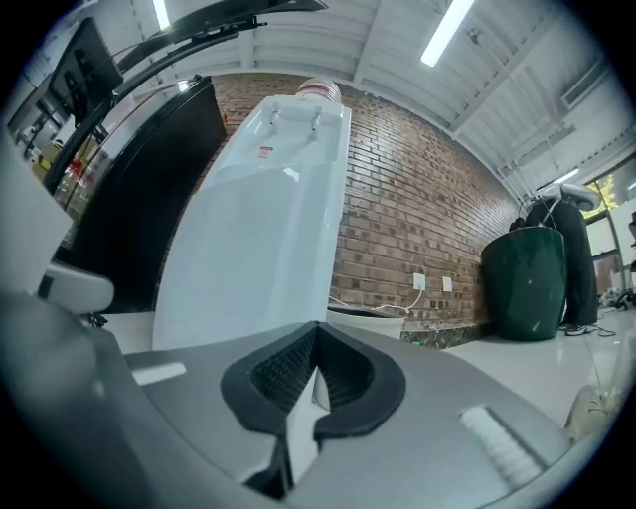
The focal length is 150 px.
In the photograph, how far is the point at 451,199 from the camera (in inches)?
37.07

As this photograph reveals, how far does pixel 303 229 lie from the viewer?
0.26 m

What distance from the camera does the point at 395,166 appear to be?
0.89 metres

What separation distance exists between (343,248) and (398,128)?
132.9cm

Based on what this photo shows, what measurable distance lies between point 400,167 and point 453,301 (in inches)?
37.73

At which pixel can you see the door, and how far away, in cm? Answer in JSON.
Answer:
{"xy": [249, 259], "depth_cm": 23.8}

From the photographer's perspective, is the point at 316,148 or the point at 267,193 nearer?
the point at 267,193

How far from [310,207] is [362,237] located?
0.50m

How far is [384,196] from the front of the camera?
2.627 feet

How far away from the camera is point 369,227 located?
0.73 metres

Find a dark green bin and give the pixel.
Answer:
(527, 283)

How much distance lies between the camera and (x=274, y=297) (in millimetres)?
237

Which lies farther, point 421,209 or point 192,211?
point 421,209

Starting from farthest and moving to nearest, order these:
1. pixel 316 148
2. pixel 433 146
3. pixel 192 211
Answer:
pixel 433 146 → pixel 316 148 → pixel 192 211

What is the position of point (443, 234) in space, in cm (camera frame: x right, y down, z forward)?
(83.7, -10.6, 82.6)

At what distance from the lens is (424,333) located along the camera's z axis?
0.63 meters

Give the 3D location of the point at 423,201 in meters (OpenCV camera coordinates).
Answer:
(0.709, -0.327, 0.860)

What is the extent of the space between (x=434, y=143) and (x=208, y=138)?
1958 mm

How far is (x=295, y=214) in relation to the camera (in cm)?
26.0
